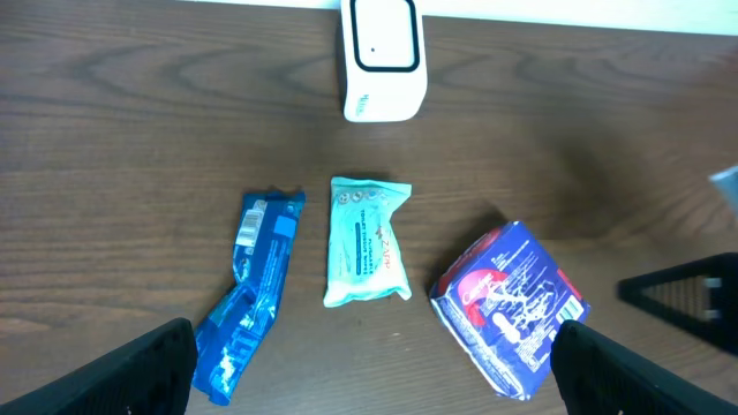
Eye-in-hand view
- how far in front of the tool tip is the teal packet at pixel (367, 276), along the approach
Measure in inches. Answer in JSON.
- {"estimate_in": 8.2}
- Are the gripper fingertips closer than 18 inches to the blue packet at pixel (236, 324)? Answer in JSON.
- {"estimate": true}
